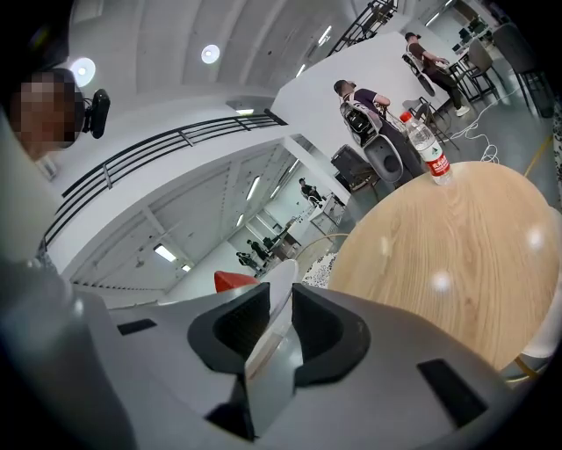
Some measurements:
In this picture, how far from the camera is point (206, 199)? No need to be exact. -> 290 centimeters
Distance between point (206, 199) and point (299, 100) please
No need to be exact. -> 356 centimeters
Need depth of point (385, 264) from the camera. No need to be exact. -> 27 centimeters
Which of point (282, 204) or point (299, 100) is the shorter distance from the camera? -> Point (299, 100)
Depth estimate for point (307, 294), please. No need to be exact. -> 8 centimeters
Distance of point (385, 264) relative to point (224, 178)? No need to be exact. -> 328 centimeters
